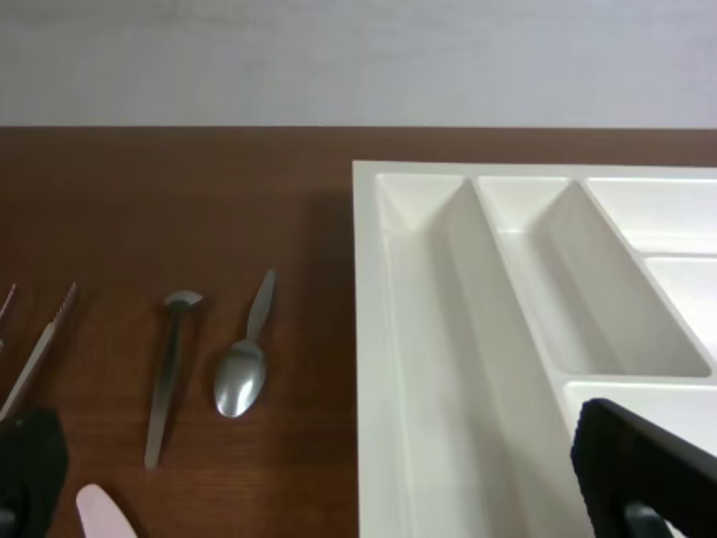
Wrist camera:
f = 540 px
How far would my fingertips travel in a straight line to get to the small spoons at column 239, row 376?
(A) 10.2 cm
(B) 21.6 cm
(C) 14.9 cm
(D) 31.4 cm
(B)
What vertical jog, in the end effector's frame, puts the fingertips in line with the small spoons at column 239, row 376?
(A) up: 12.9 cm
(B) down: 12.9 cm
(B)
